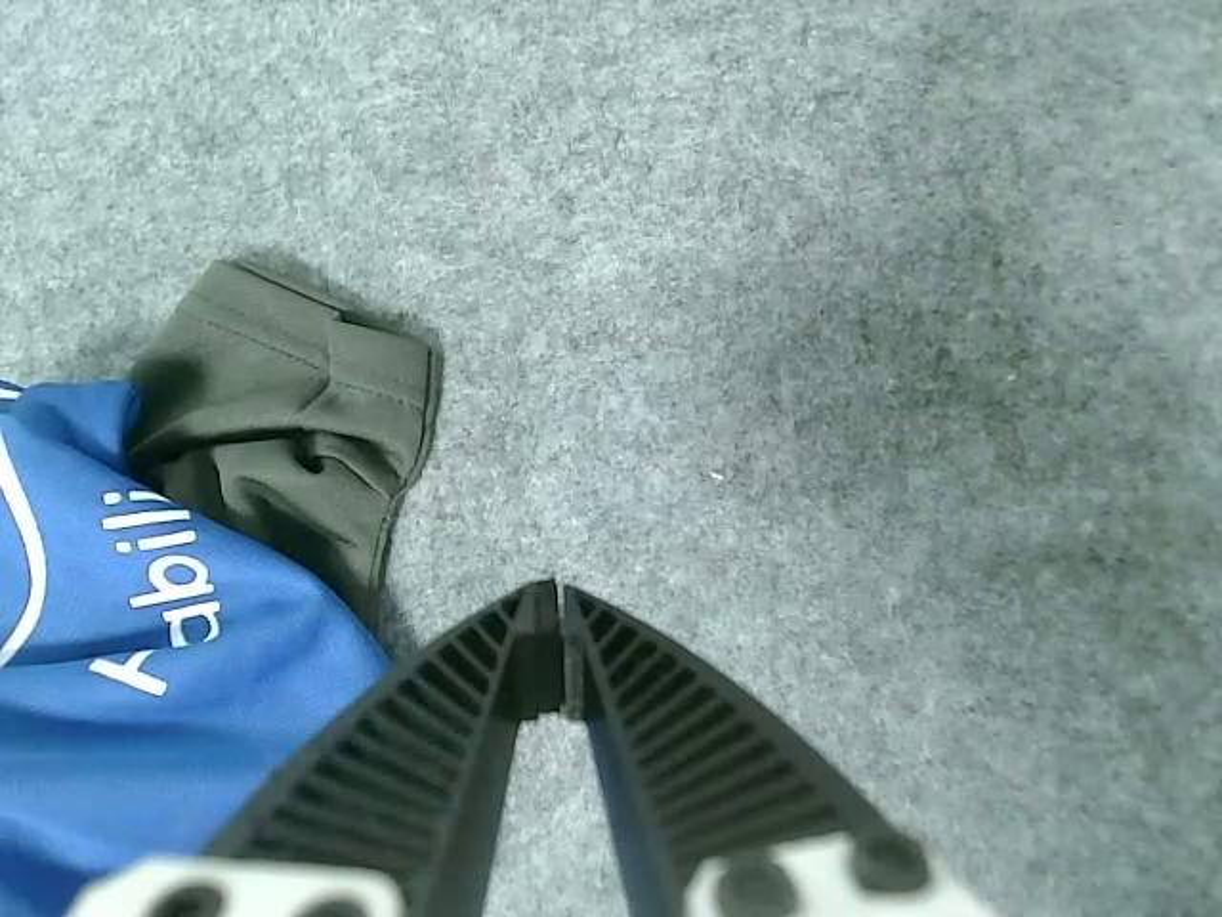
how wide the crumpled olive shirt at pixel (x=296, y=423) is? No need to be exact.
8 cm
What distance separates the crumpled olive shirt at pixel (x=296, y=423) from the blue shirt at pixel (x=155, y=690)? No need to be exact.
7 cm
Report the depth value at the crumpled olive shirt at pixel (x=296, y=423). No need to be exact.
22 cm
